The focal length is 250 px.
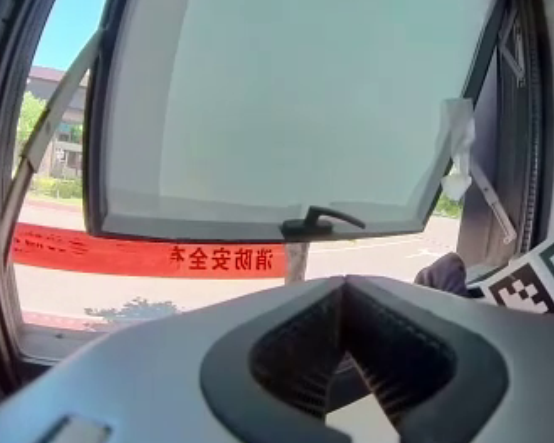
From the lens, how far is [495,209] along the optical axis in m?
0.490

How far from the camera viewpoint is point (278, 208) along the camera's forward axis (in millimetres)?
534

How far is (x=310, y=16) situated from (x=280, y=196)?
34.6 centimetres

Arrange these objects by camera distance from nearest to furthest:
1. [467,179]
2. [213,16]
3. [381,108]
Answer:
[213,16], [381,108], [467,179]

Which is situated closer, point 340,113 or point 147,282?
point 340,113

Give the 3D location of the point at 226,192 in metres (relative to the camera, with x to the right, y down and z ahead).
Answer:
(-0.093, -0.051, 0.481)

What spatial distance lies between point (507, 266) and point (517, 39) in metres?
0.671

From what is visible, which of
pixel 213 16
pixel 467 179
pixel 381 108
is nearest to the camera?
pixel 213 16

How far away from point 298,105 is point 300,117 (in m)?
0.023

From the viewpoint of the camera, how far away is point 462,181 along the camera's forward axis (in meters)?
0.543

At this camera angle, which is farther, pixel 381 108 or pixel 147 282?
pixel 147 282

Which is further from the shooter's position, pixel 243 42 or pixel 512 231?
pixel 512 231

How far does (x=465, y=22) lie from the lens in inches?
15.70

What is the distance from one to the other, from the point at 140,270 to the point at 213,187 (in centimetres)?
390.9

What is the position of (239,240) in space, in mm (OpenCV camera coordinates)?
(-71, 36, 513)

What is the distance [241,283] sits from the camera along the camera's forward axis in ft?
14.713

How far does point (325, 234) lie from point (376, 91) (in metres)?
0.338

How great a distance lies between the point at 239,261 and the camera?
4.215 m

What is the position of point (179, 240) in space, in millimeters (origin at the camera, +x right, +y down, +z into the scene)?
(-173, 36, 471)

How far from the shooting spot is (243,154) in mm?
450

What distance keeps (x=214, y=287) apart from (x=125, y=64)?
14.272 ft

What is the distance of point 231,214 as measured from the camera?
509 mm

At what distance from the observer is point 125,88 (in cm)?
33.5
